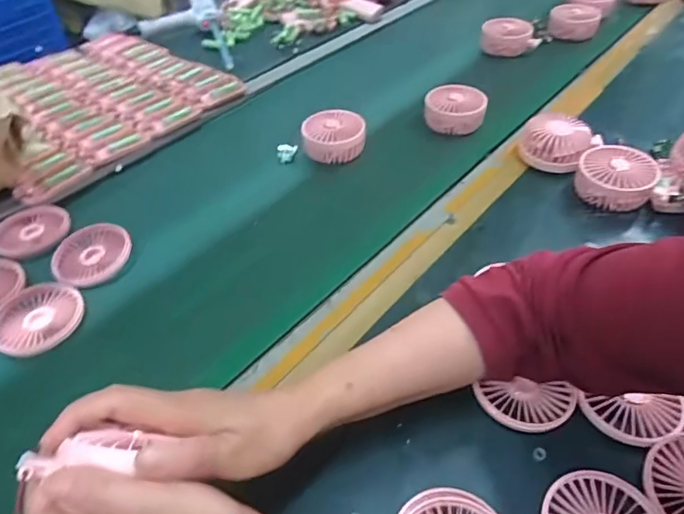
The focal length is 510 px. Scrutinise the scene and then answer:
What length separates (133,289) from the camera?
0.58 m

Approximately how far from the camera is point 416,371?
364 millimetres

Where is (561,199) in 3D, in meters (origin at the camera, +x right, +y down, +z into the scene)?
(0.272, -0.070, 0.629)

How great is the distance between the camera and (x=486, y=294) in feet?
1.27

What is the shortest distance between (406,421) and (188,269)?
323mm

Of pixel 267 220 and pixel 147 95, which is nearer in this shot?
pixel 267 220

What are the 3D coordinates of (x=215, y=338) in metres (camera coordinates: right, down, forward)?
(-0.151, 0.097, 0.609)

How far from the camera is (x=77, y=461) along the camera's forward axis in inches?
10.91

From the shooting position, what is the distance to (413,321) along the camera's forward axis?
0.39m

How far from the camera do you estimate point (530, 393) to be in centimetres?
44.9

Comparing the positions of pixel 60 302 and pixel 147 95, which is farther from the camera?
pixel 147 95

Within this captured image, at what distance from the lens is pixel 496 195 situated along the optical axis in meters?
0.64

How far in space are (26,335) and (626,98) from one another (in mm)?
854

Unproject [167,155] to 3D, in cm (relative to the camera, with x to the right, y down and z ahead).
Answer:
(-25.4, -14.7, 73.8)

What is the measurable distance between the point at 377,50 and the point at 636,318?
2.516ft

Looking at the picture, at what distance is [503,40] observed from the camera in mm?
895

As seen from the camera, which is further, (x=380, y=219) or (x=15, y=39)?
(x=15, y=39)

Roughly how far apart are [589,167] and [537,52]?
1.317ft

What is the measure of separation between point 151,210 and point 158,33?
0.53 metres

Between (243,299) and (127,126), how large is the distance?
34.7cm

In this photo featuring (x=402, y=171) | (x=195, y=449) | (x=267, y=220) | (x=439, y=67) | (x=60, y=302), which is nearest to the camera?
(x=195, y=449)

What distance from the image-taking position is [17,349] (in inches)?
19.50

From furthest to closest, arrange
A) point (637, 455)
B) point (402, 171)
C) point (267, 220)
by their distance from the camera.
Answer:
point (402, 171), point (267, 220), point (637, 455)
